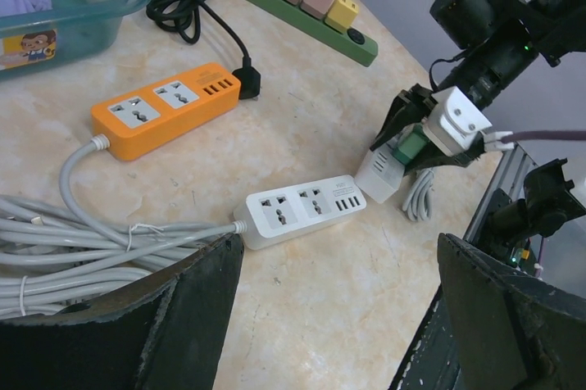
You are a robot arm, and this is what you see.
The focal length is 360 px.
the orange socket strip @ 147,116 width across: 59 mm
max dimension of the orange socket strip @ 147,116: 152 mm
